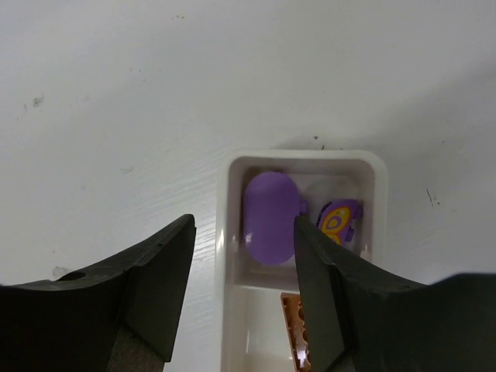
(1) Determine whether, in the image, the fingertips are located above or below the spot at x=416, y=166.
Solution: Below.
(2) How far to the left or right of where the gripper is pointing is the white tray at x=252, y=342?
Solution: 4 mm to the right.
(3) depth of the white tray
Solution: ~242 mm.
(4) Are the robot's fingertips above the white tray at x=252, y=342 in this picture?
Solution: Yes.
